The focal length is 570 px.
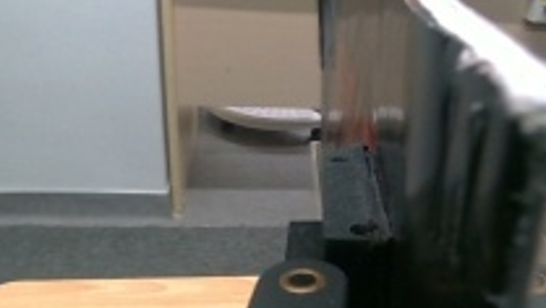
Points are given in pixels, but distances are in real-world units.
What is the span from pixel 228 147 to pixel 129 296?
5.340ft

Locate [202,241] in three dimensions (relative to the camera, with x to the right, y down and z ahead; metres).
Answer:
(-0.186, 0.236, 1.552)

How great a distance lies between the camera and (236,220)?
164.9 cm

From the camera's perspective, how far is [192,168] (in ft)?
6.270

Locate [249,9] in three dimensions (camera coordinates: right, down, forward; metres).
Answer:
(-0.055, -0.359, 1.417)

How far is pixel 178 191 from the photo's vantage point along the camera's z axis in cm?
163.2

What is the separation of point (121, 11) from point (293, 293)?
4.618ft

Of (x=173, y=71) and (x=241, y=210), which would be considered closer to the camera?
(x=173, y=71)

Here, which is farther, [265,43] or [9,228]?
[9,228]

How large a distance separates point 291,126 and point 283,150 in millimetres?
91

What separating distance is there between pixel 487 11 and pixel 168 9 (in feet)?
2.661

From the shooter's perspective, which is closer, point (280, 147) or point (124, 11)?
point (124, 11)

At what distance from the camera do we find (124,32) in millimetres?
1409

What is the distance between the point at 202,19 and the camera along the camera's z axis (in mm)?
1425

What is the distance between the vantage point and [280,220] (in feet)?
5.432

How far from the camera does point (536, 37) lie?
147.2 cm

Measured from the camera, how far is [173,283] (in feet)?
1.460

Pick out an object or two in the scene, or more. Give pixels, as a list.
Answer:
- magazine (450, 199)
